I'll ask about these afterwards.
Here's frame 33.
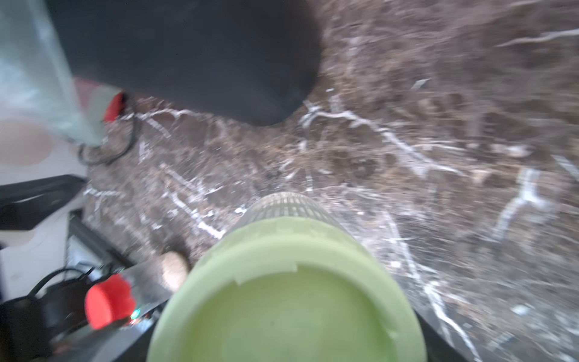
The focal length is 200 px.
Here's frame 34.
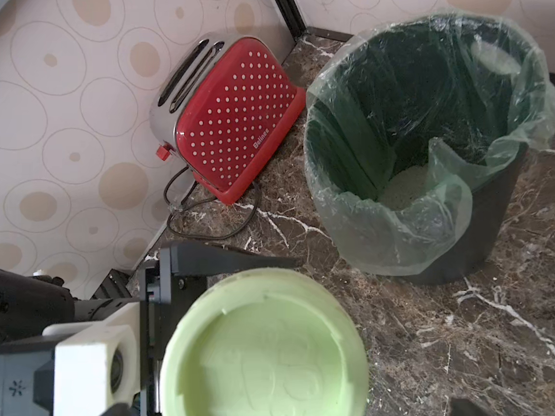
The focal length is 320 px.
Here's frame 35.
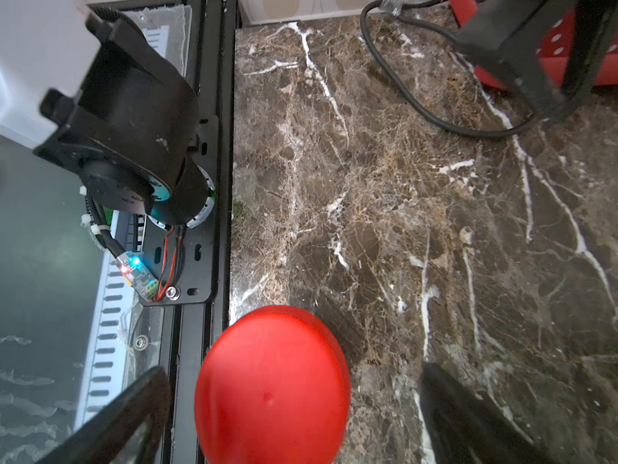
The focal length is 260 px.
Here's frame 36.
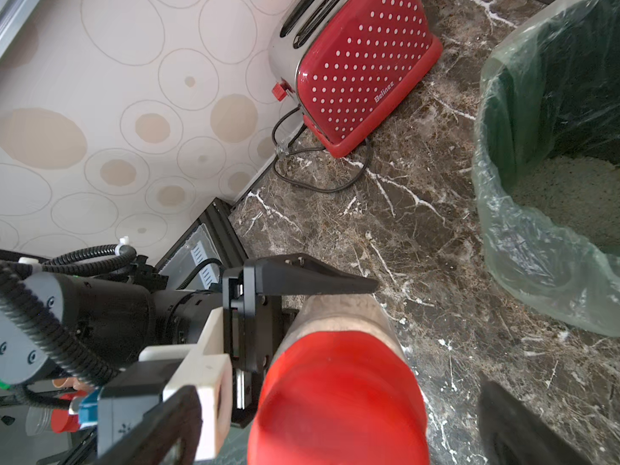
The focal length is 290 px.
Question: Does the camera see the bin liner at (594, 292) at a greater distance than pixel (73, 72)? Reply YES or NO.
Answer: NO

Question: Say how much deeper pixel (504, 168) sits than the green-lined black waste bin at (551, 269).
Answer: approximately 13.6 centimeters

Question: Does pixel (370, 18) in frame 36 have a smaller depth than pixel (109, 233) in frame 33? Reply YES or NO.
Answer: YES

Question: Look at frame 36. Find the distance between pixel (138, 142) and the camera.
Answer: approximately 59.1 centimeters

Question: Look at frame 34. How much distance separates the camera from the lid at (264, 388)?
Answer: approximately 11.8 centimeters

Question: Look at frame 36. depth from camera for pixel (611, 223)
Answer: approximately 30.5 centimeters

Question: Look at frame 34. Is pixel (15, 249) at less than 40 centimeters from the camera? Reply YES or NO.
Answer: NO

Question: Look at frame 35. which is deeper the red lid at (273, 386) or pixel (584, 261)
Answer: pixel (584, 261)

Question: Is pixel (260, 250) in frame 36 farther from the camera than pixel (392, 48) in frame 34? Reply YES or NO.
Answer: YES

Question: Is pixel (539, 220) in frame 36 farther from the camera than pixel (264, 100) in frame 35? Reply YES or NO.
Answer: NO

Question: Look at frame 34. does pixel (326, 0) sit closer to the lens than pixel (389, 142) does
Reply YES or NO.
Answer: NO

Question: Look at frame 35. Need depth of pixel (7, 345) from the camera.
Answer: approximately 22.8 centimeters

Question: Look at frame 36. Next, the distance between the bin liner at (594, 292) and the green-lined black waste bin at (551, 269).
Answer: approximately 2.5 centimeters

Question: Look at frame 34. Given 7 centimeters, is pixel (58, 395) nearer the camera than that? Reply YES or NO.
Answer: NO

